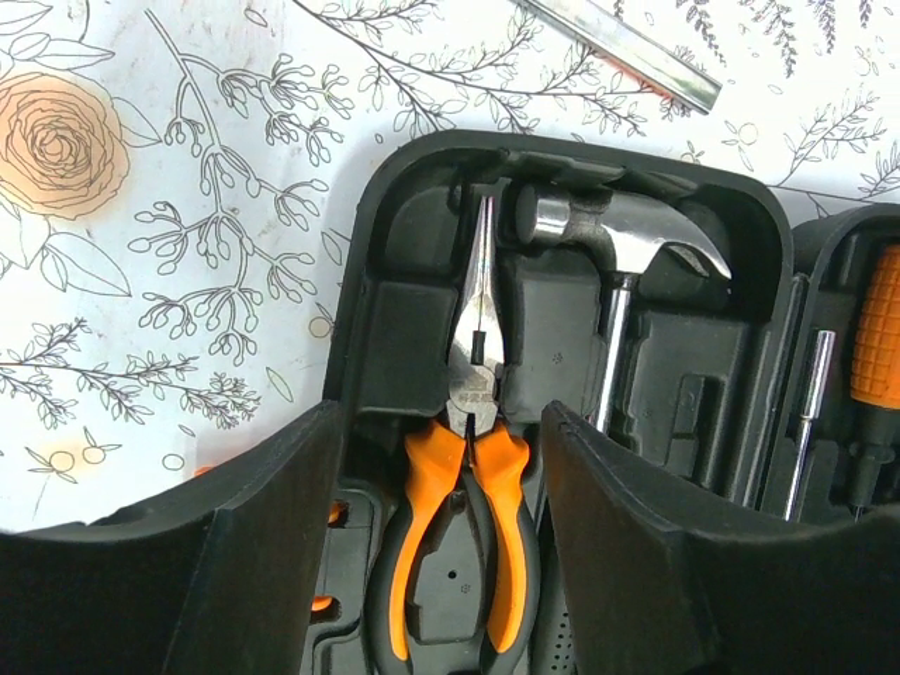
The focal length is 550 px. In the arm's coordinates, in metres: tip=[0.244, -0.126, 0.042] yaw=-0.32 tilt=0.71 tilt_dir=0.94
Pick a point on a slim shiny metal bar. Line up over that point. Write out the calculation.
Slim shiny metal bar: at (582, 20)
Going straight down, the gripper lands at: (424, 391)
Error right in the image ≈ 0.059 m
Error up in the image ≈ 0.118 m
Image right, in the arm's axes = (cos(yaw), sin(yaw)) = (cos(-0.32), sin(-0.32)) = (0.949, -0.315)
Image up, in the arm's axes = (-sin(yaw), cos(yaw)) = (0.315, 0.949)
Move = error right × image right + error up × image up = 0.059 × (0.949, -0.315) + 0.118 × (0.315, 0.949) = (0.093, 0.093) m
Target = tip + move = (0.244, -0.126) + (0.093, 0.093) = (0.337, -0.033) m
Length of the move = √(0.093² + 0.093²) = 0.132 m
Lined up before moving (within 0.02 m)? 0.132 ≥ 0.02, so no
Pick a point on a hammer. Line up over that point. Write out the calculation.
Hammer: at (623, 228)
Going straight down, the gripper lands at: (424, 391)
Error right in the image ≈ 0.065 m
Error up in the image ≈ 0.050 m
Image right, in the arm's axes = (cos(yaw), sin(yaw)) = (cos(-0.32), sin(-0.32)) = (0.949, -0.315)
Image up, in the arm's axes = (-sin(yaw), cos(yaw)) = (0.315, 0.949)
Move = error right × image right + error up × image up = 0.065 × (0.949, -0.315) + 0.050 × (0.315, 0.949) = (0.077, 0.027) m
Target = tip + move = (0.244, -0.126) + (0.077, 0.027) = (0.321, -0.099) m
Length of the move = √(0.077² + 0.027²) = 0.082 m
Lined up before moving (within 0.02 m)? 0.082 ≥ 0.02, so no
